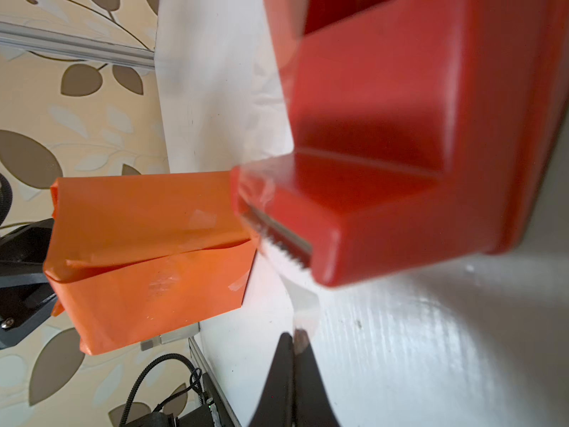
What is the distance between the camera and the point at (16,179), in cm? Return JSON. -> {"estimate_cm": 54.6}
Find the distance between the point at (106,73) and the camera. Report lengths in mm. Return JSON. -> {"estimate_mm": 642}
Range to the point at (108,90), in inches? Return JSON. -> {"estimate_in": 25.3}
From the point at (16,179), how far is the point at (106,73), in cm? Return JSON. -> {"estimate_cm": 31.6}
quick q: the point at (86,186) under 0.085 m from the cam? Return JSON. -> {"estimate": false}
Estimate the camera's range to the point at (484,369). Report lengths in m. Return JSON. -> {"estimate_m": 0.079}
